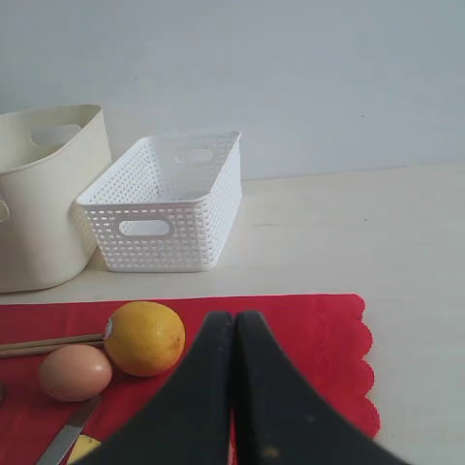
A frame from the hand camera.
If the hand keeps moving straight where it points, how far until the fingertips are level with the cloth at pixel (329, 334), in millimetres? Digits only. 230
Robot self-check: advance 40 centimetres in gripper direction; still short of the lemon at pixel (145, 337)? Nope
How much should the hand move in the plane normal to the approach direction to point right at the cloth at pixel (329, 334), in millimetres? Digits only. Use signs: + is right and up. [+82, -156]
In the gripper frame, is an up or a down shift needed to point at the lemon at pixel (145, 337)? down
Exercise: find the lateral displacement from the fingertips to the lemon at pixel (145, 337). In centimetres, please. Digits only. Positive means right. -6.2
